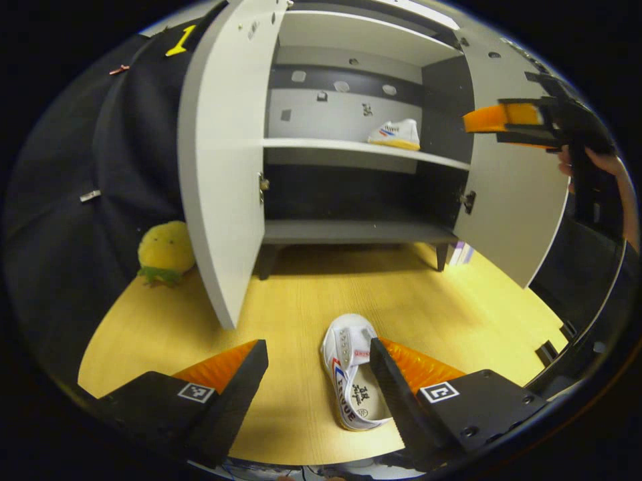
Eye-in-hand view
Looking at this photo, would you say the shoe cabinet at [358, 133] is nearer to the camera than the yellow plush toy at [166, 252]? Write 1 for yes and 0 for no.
0
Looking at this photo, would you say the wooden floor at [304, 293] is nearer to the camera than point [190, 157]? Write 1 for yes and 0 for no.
0
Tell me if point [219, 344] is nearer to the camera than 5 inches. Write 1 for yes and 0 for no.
0
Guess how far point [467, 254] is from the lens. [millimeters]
approx. 540 millimeters
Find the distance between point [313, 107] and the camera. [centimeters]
approx. 51.2 centimeters
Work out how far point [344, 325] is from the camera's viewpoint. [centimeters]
approx. 30.4 centimeters
